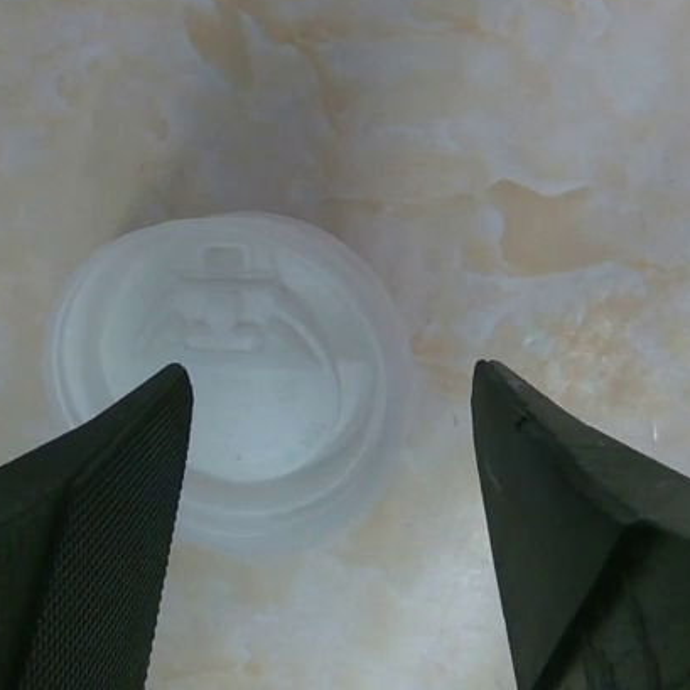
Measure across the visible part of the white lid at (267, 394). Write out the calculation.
Actual size ≈ 9.8 cm
Edges: (114, 241), (373, 500)
Apparent size = √((373 - 114)² + (500 - 241)²) = 366 px
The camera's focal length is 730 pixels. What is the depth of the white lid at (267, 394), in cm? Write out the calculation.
Depth = focal length · actual size / apparent size = 730 · 9.8 / 366 = 19.5 cm
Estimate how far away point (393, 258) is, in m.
0.226
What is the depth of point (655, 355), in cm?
23.1
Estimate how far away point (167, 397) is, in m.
0.125
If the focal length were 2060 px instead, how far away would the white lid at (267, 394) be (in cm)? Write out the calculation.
Depth = focal length · actual size / apparent size = 2060 · 9.8 / 366 = 55.2 cm
